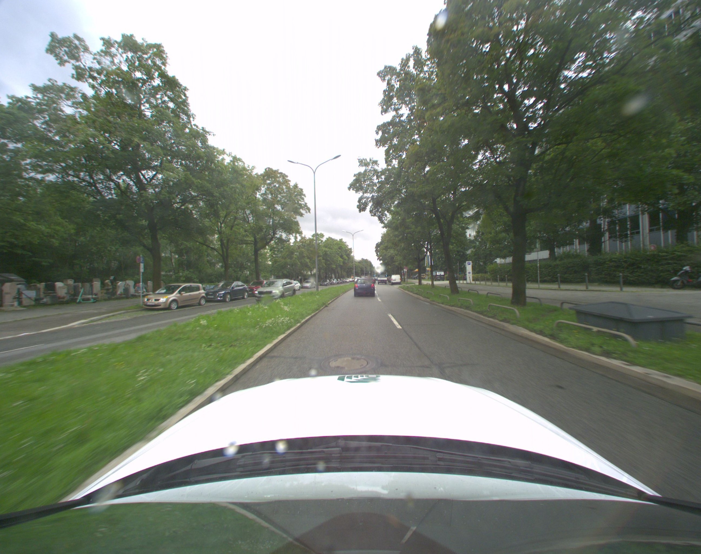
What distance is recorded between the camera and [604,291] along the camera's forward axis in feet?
42.2

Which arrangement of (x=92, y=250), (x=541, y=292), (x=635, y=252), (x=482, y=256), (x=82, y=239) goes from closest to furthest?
(x=541, y=292) → (x=635, y=252) → (x=82, y=239) → (x=92, y=250) → (x=482, y=256)

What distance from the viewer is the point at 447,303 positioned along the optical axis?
13707mm

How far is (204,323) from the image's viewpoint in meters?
6.97

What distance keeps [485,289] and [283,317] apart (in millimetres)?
16970

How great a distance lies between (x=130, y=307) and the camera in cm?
1541

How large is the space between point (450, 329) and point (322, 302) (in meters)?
7.46

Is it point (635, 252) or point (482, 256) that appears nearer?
point (635, 252)

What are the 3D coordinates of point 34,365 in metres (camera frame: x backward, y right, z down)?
(-4.19, -5.12, 1.42)

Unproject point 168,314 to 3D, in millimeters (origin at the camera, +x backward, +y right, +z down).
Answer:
(-13222, -9437, 1946)

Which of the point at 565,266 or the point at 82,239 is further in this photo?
the point at 82,239

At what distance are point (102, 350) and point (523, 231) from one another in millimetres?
12052

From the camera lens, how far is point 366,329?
734 centimetres

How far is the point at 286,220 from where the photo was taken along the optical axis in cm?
3127

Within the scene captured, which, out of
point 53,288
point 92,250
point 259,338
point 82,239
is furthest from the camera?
point 92,250

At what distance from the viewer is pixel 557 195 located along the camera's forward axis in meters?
8.13

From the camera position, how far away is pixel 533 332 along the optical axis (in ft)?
21.2

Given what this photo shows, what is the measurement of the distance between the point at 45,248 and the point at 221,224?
54.6 ft

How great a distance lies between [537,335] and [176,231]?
24101 mm

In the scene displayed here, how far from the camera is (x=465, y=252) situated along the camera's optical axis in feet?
200

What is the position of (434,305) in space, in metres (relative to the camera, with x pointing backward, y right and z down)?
(-13.45, 4.05, 1.54)

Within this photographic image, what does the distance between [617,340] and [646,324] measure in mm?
582

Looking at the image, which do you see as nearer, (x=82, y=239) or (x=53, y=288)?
(x=53, y=288)
